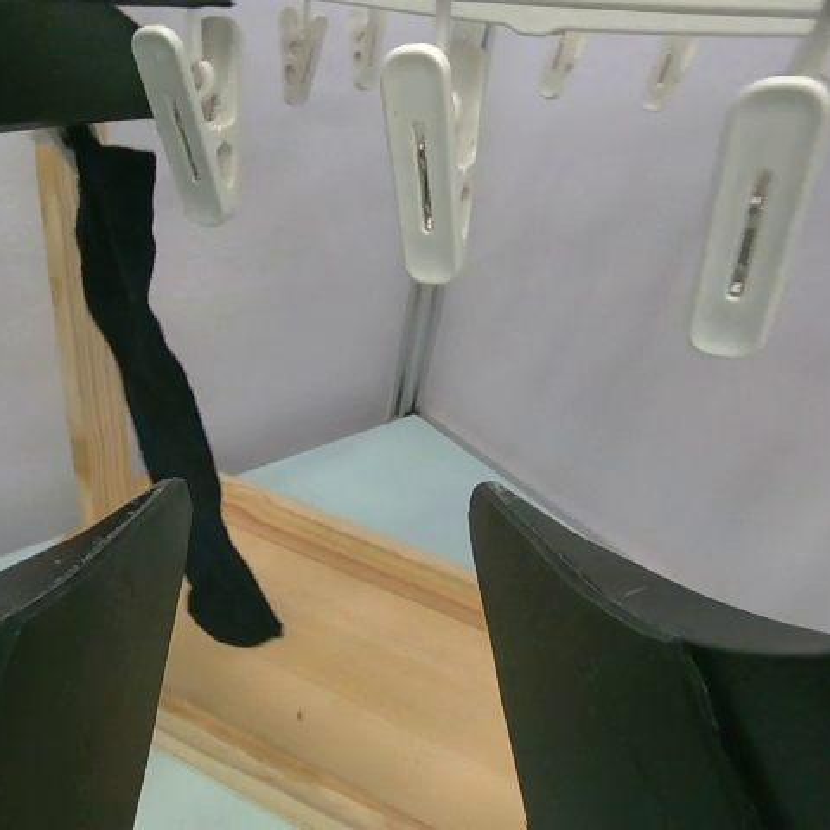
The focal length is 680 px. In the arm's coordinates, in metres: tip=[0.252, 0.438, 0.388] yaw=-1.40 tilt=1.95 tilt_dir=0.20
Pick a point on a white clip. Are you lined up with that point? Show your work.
White clip: at (192, 85)
Where the gripper would land, going straight down: below the picture
Gap right in the picture ~ -0.043 m
Gap up in the picture ~ 0.080 m
Picture right, in the arm's axes = (cos(yaw), sin(yaw)) = (cos(-1.40), sin(-1.40)) = (0.170, -0.985)
Picture up, in the arm's axes = (-sin(yaw), cos(yaw)) = (0.985, 0.170)
Move = gap right * picture right + gap up * picture up = -0.043 * (0.170, -0.985) + 0.080 * (0.985, 0.170) = (0.071, 0.056) m
Target = tip + move = (0.252, 0.438) + (0.071, 0.056) = (0.323, 0.494) m
Length of the move = sqrt(0.071**2 + 0.056**2) = 0.090 m
Lined up (within 0.02 m)? 0.090 >= 0.02, so no
